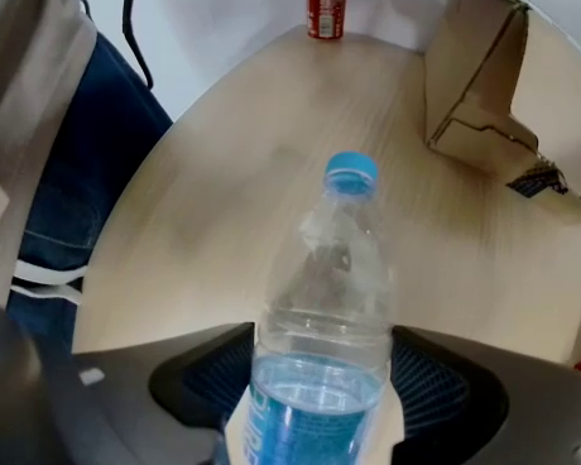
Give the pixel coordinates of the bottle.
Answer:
(325, 334)

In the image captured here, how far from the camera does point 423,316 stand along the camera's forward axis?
11.0 centimetres

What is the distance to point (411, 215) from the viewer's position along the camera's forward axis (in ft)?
0.436

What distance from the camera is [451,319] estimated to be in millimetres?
104

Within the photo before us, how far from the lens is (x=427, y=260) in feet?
0.397

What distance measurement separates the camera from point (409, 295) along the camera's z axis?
11.7cm

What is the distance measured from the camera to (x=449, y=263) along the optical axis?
4.59 inches

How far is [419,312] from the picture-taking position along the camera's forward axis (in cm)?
11.1
